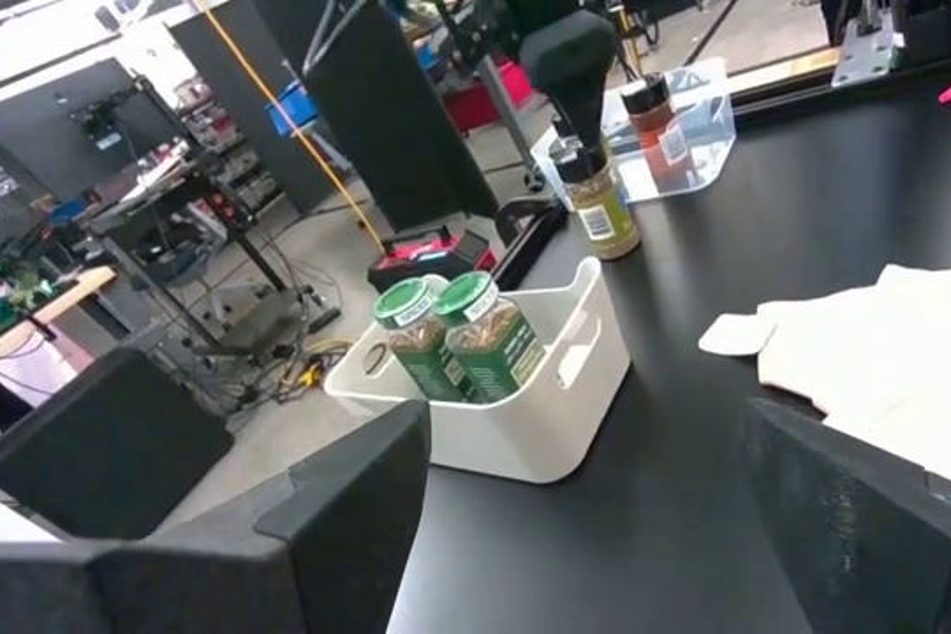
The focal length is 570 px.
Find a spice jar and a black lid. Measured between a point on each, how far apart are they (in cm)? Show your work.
Spice jar: pixel (497, 349), depth: about 36.7 cm
Black lid: pixel (648, 95), depth: about 54.1 cm
Gap across the image: about 26.8 cm
Depth gap = 54.1 - 36.7 = 17.4 cm
Distance = sqrt(gap across the image^2 + depth gap^2) = sqrt(26.8^2 + 17.4^2) = 32.0 cm
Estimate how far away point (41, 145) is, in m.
2.428
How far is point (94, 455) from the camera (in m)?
2.071
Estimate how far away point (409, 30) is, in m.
2.745
